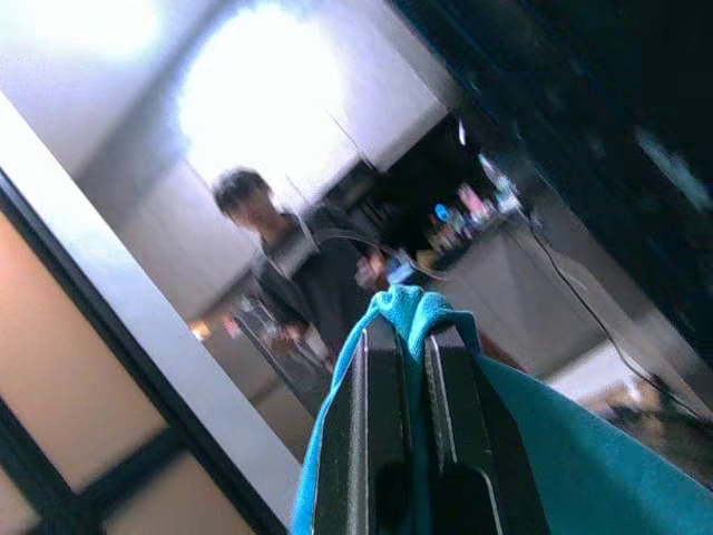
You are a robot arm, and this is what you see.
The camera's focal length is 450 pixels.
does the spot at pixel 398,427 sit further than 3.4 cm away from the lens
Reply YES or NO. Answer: YES
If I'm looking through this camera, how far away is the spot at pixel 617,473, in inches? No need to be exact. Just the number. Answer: 4
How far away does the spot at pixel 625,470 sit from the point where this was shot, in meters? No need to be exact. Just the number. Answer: 0.09
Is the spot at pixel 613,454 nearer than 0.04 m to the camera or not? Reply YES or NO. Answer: NO
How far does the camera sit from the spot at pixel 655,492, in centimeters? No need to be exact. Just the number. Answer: 9
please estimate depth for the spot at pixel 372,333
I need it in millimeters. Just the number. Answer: 94
